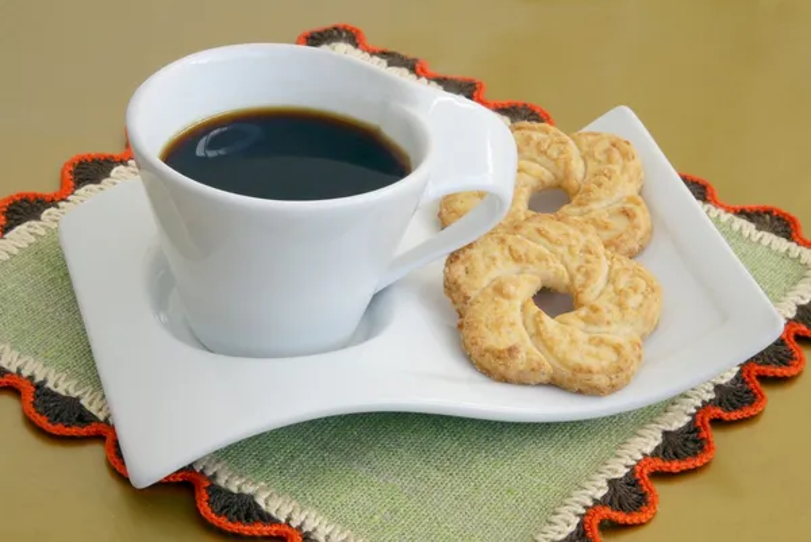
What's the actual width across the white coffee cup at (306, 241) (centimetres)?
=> 8.8 centimetres
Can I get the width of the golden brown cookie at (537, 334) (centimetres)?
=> 6.3 centimetres
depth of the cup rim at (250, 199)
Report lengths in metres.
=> 0.402 metres
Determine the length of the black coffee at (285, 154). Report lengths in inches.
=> 2.8 inches
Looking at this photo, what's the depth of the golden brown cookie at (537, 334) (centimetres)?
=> 45.3 centimetres
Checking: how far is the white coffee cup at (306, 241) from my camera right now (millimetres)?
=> 413 millimetres
